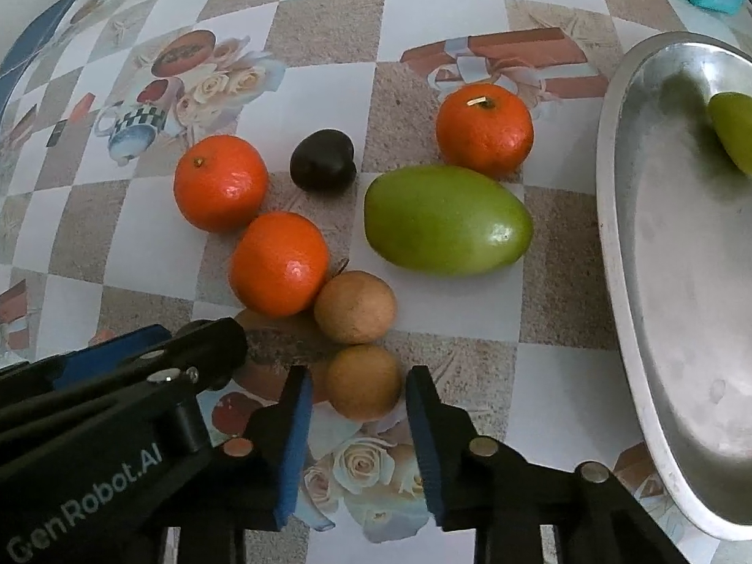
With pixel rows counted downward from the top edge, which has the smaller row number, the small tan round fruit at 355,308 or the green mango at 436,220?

the green mango

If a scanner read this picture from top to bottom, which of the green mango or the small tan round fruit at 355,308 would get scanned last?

the small tan round fruit

